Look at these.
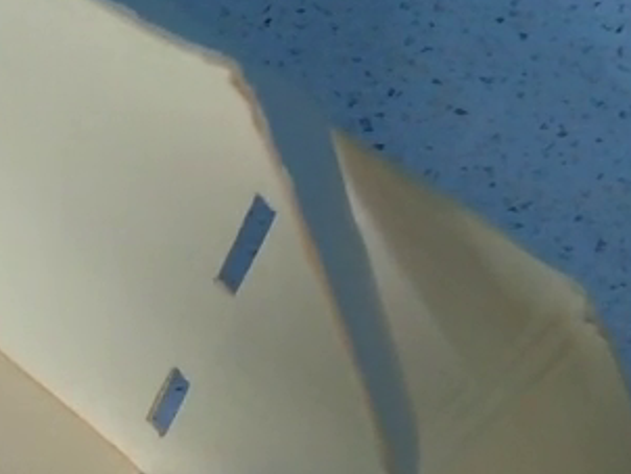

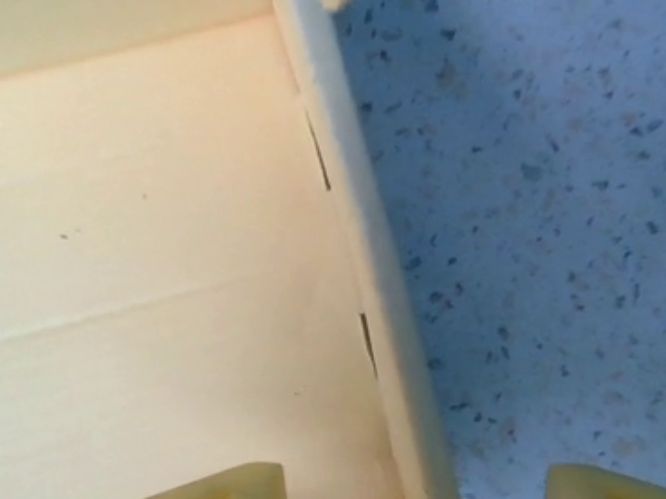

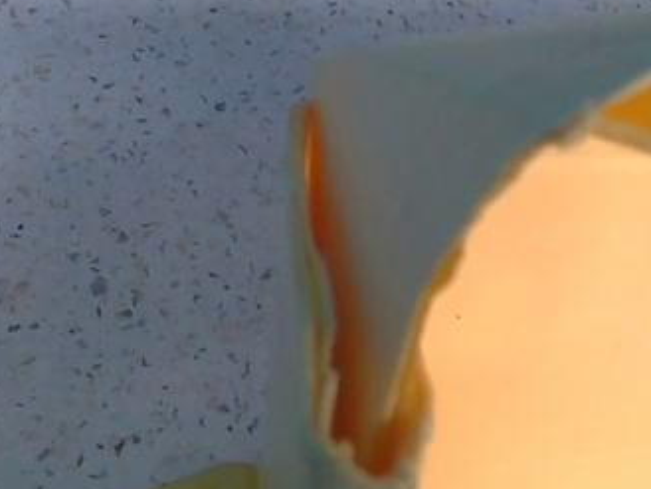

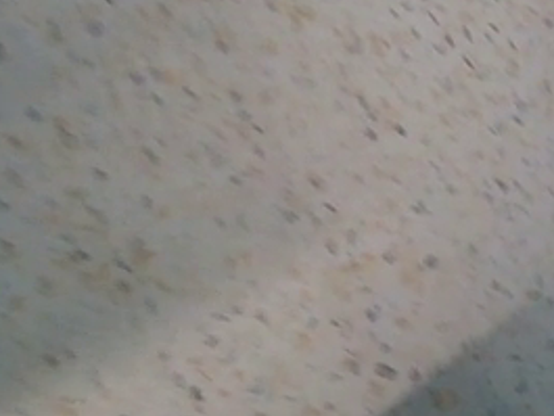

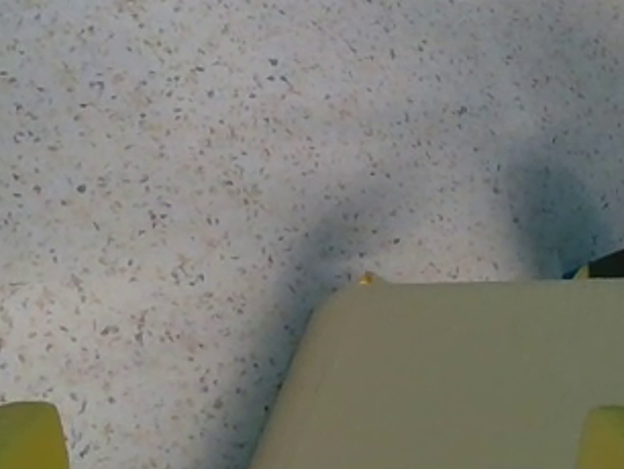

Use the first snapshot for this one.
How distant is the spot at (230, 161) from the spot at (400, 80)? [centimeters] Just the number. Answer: 15
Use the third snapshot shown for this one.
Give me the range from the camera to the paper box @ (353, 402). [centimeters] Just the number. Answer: 5
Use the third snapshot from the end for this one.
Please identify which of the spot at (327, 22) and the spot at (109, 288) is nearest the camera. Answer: spot at (109, 288)
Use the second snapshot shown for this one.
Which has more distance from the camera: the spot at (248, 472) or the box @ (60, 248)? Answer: box @ (60, 248)
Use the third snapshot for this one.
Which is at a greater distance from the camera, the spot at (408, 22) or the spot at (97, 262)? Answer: spot at (408, 22)
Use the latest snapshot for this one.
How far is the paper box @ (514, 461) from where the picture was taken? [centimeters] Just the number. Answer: 21
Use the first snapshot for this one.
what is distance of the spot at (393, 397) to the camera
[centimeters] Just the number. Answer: 13
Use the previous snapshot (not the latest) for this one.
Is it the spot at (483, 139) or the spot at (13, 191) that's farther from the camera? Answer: spot at (483, 139)
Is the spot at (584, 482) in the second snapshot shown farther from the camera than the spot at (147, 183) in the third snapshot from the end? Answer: No.
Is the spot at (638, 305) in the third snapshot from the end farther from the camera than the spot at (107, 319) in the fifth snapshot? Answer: No.
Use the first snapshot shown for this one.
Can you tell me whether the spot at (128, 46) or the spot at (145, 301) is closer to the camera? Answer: spot at (128, 46)
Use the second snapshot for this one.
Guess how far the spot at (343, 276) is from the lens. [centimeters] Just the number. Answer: 14
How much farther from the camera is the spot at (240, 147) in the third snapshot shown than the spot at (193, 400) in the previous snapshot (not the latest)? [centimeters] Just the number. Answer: 6
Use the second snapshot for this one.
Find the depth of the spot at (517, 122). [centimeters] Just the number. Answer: 14
